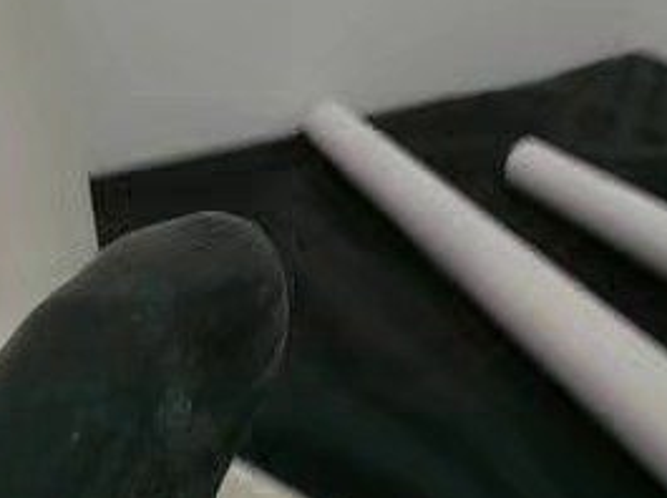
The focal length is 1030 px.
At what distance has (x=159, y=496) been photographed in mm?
71

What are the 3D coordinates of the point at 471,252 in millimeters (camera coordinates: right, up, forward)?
(62, -2, 449)

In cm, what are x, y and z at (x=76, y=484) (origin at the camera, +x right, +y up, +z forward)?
(-1.5, -1.4, 6.3)

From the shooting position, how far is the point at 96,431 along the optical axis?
66 mm

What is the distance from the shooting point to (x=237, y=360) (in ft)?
0.283

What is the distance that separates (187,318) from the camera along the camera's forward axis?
0.259 feet

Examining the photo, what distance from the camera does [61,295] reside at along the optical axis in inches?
3.15

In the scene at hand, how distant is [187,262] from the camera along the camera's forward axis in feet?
0.285

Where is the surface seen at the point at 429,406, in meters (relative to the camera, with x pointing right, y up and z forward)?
(0.038, -0.060, 0.394)

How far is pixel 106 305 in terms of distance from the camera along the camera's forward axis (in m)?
0.077

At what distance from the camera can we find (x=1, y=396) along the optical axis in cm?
6.8

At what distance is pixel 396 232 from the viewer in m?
0.519
